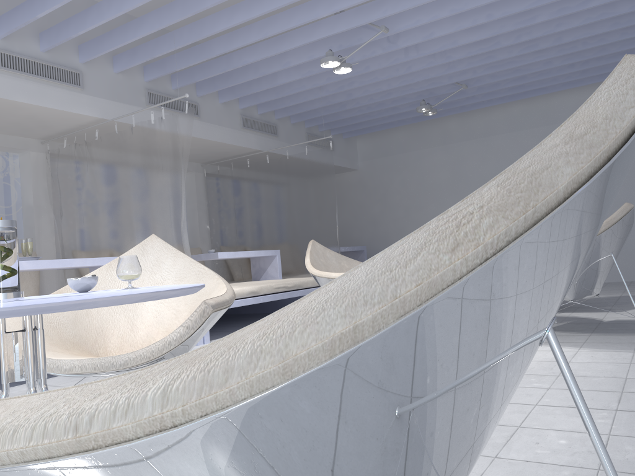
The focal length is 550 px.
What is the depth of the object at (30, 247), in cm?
419.6
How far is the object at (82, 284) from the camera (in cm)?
156.5
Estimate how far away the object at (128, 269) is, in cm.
152.0
